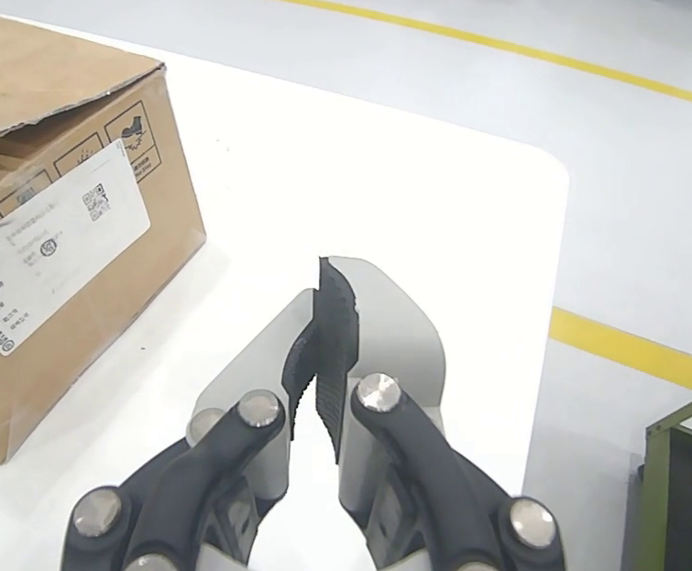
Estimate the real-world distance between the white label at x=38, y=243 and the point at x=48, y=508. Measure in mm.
170 mm
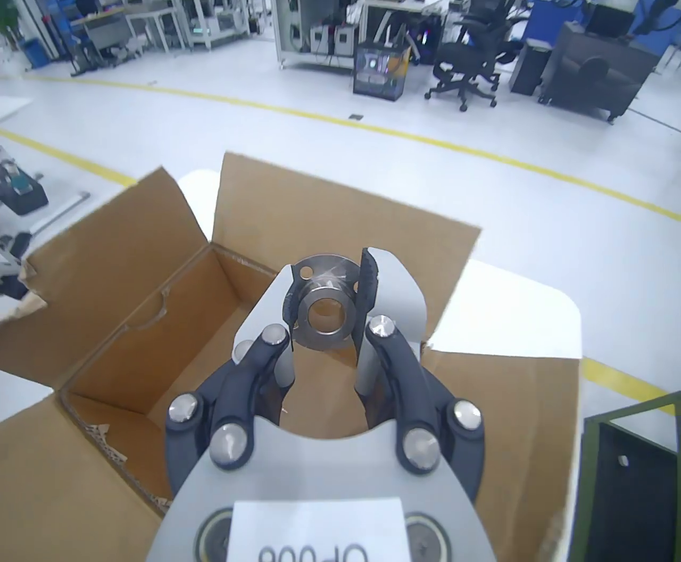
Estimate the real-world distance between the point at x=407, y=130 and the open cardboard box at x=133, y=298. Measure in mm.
2390 mm
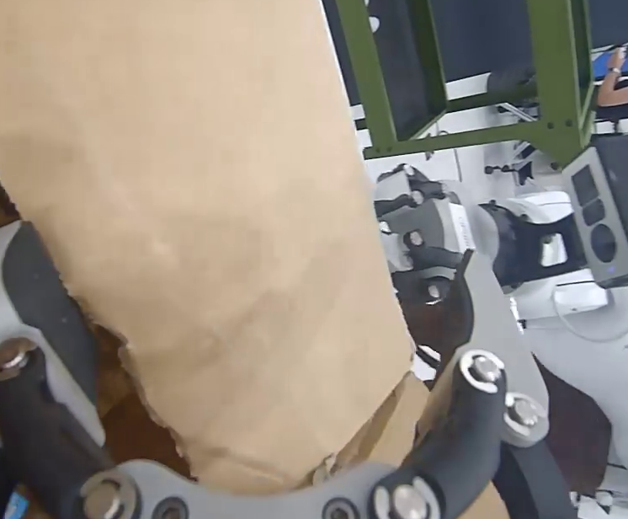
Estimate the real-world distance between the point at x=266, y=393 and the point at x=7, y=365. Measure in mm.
94 mm
